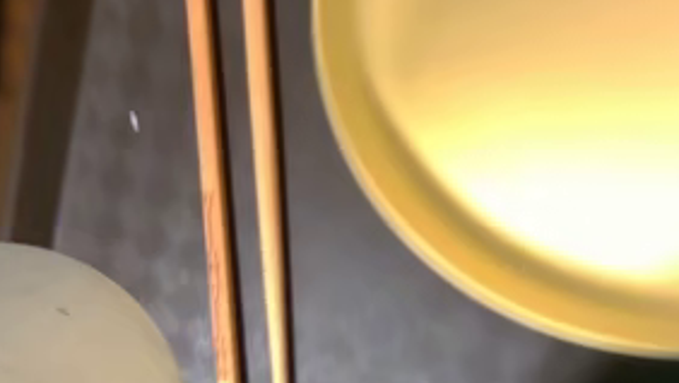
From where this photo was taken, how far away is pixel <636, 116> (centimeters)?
22.4 centimeters
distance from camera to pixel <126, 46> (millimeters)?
259 millimeters
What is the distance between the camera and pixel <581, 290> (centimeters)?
22.6 centimeters
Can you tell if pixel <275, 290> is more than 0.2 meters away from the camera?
Yes
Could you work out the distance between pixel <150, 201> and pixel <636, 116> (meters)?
0.148 meters
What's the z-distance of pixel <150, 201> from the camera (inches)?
10.3 inches
